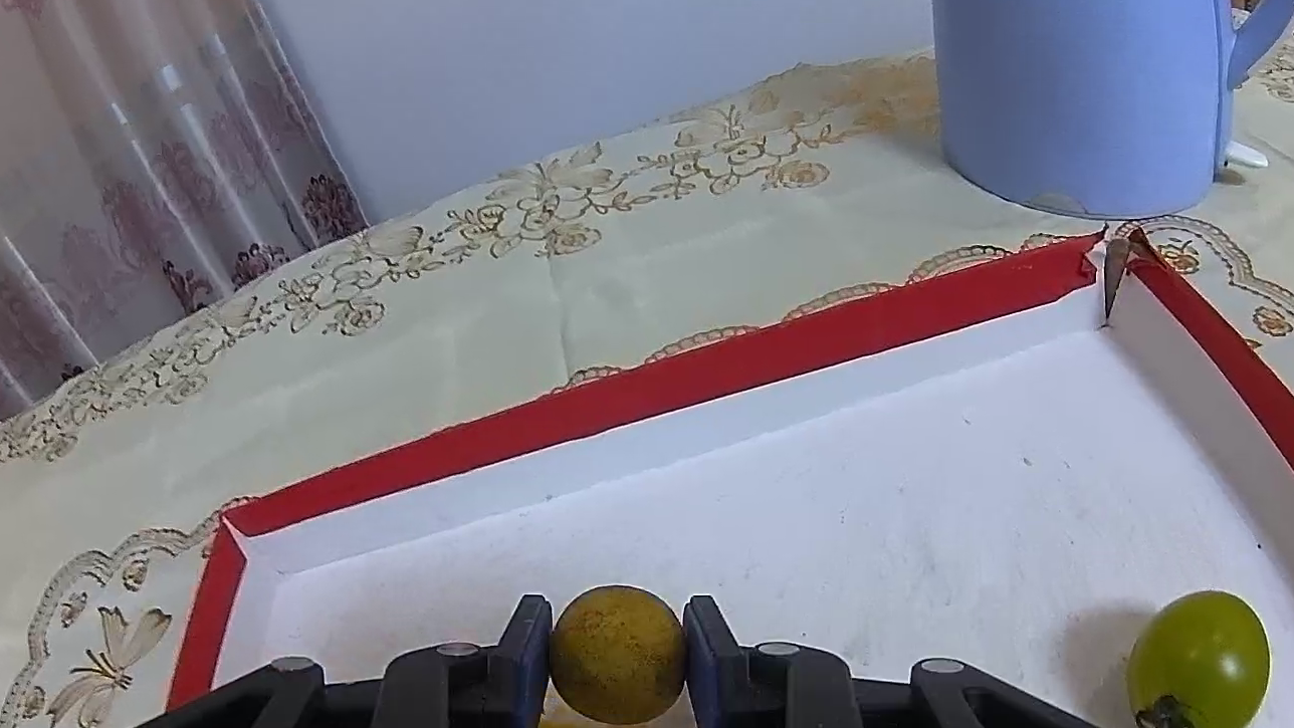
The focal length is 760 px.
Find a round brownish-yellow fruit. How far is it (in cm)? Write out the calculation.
Position in the image: (614, 643)
Edge pixels: (616, 585), (616, 725)
Span in pixels = 725 - 585 = 140 px
Real span ≈ 2.6 cm
Distance from the camera = focal length · real span / span in pixels = 760 · 2.6 / 140 = 14.1 cm
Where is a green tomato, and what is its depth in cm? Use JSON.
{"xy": [1201, 666], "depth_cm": 11.2}
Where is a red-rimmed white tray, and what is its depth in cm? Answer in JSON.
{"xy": [972, 470], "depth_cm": 19.8}
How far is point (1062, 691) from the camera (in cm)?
14.8
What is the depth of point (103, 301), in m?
0.79
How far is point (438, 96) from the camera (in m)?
1.04
